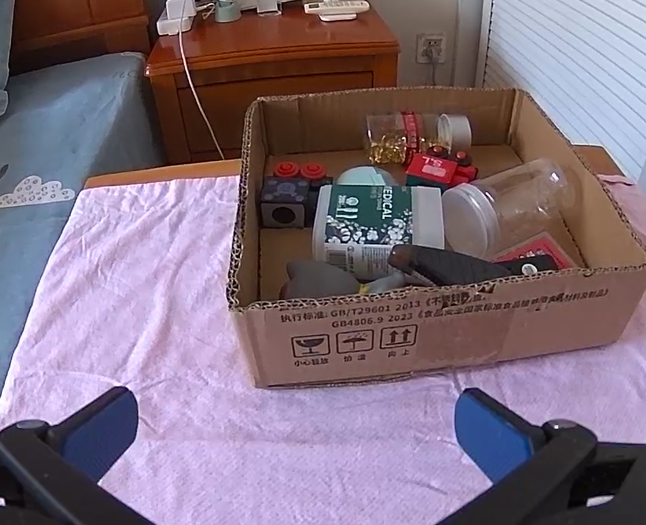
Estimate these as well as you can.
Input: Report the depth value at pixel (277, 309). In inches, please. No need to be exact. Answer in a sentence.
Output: The z-distance from the camera to pixel (277, 309) is 10in.
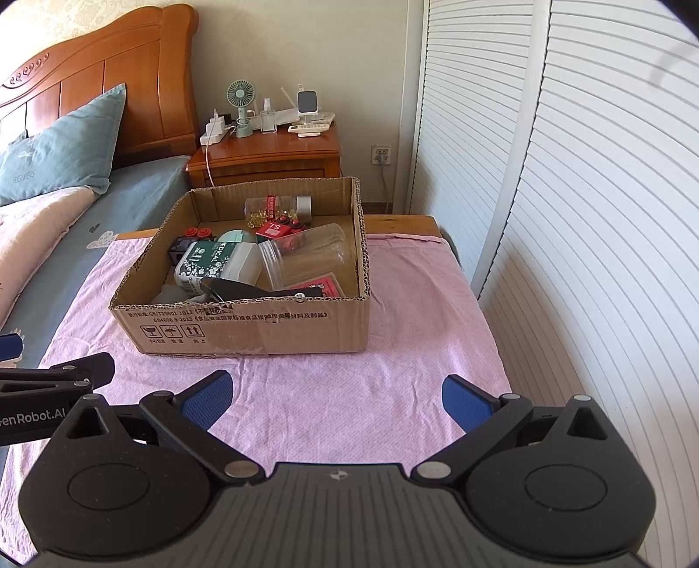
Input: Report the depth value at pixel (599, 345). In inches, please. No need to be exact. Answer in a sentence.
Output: The z-distance from the camera to pixel (599, 345) is 13in.
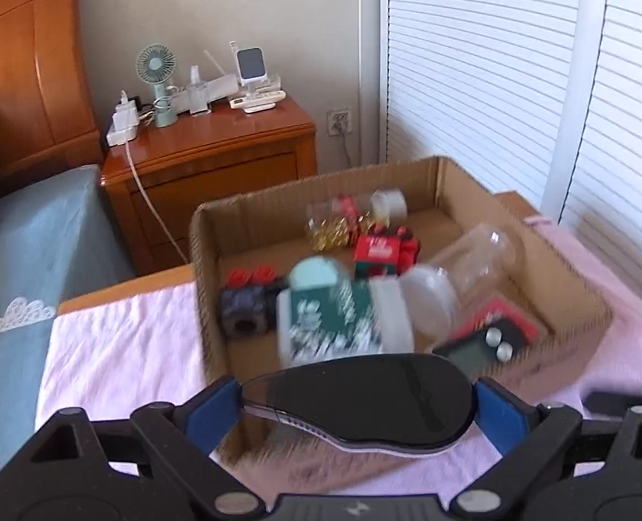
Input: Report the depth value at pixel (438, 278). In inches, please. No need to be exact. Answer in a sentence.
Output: The z-distance from the camera to pixel (438, 278) is 11in.
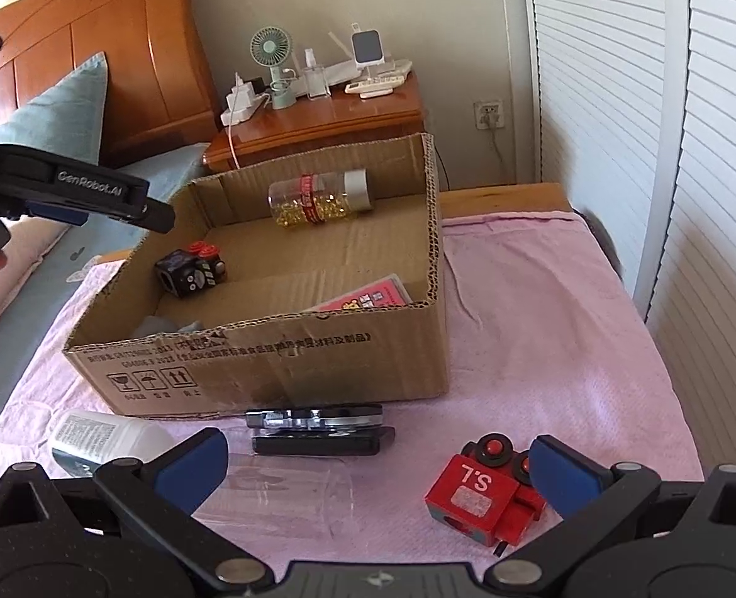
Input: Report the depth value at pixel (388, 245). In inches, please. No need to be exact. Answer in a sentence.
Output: The z-distance from the camera to pixel (388, 245) is 15in.
